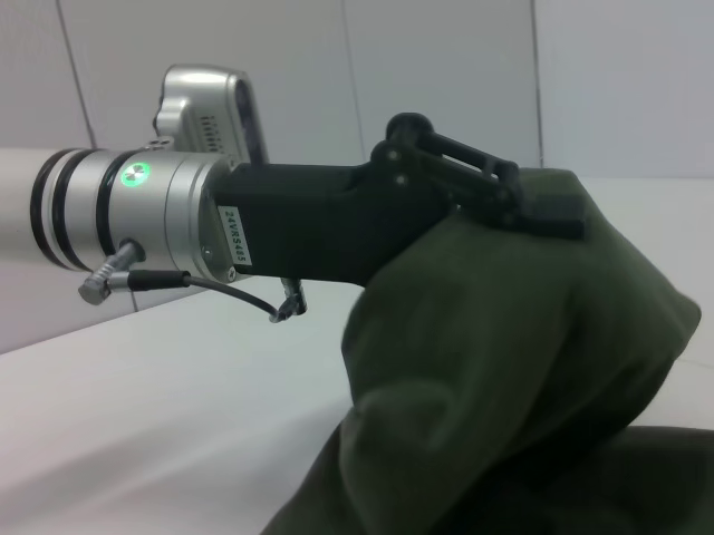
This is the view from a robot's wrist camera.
Prompt: Checking: how far is the spot at column 504, row 67 from my camera right now?
Response: Measured from the camera, the spot at column 504, row 67 is 1.171 m away.

Prompt: Find the real distance, not the image one, between the spot at column 654, row 196 and the spot at column 327, row 161.
Response: Straight-line distance, the spot at column 654, row 196 to the spot at column 327, row 161: 0.477 m.

Prompt: Which object has the greater depth, the spot at column 172, row 416 or the spot at column 273, row 18?
Response: Depth comparison of the spot at column 172, row 416 and the spot at column 273, row 18: the farther is the spot at column 273, row 18.

Prompt: If you measured straight from the spot at column 273, row 18 to the spot at column 617, row 23 with a ruler, what would you get?
Response: distance from the spot at column 273, row 18 to the spot at column 617, row 23 is roughly 0.540 m

Prompt: What's the depth of the spot at column 327, row 161 in this frame?
Response: Relative to the camera, the spot at column 327, row 161 sits at a depth of 0.994 m.

Prompt: How far is the spot at column 504, row 67 to the spot at column 172, row 416?
Response: Going straight from the spot at column 504, row 67 to the spot at column 172, row 416 covers 0.880 m.

